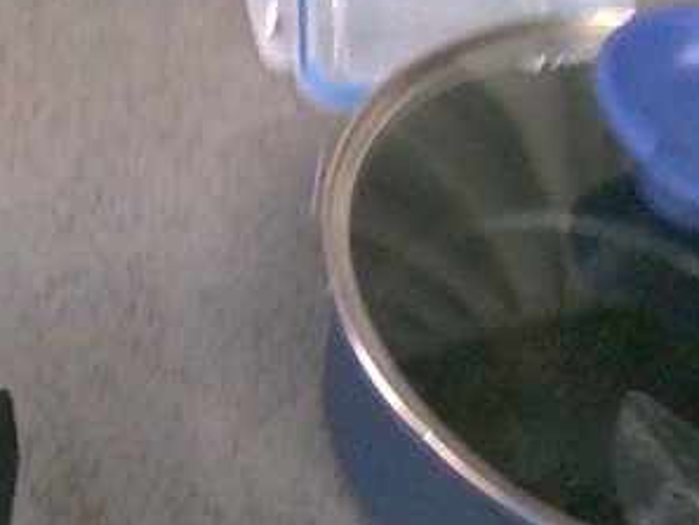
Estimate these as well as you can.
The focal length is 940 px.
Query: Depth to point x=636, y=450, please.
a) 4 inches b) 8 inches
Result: a)
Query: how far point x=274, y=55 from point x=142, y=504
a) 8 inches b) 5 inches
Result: a)
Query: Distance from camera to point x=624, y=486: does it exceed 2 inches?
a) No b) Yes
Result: b)
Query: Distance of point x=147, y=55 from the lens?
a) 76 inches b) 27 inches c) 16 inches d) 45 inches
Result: c)
